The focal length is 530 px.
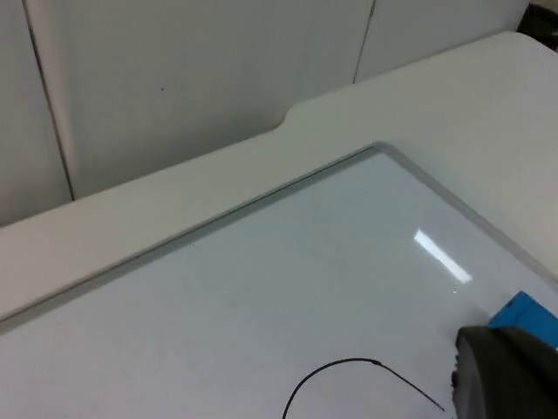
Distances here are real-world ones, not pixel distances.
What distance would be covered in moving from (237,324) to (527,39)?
2.472 ft

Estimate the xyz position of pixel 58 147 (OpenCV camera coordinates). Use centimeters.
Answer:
(-22.3, -7.2, 53.7)

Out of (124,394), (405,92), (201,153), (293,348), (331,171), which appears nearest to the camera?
(124,394)

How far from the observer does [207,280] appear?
1.604 ft

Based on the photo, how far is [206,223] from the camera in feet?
1.77

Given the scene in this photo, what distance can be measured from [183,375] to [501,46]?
0.75 metres

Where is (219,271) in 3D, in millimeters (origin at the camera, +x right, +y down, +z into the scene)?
(-59, 49, 497)

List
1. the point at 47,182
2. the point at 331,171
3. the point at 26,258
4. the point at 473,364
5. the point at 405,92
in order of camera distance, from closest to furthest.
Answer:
1. the point at 473,364
2. the point at 26,258
3. the point at 47,182
4. the point at 331,171
5. the point at 405,92

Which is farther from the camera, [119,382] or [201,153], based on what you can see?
[201,153]

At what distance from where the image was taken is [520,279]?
53.3 cm

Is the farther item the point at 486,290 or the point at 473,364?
the point at 486,290

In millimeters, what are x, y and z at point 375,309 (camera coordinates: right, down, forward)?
(84, 82, 488)

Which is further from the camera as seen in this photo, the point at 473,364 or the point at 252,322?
the point at 252,322

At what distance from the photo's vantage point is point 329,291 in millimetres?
496

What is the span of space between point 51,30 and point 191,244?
8.64 inches

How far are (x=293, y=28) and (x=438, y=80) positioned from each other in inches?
10.84

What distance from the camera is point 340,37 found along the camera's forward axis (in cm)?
67.9

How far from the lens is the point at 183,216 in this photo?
547 millimetres

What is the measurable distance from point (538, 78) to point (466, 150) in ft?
0.82

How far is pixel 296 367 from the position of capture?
44.0cm

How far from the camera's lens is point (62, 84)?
0.49m

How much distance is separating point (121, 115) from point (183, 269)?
0.18m

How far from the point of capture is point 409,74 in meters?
0.79
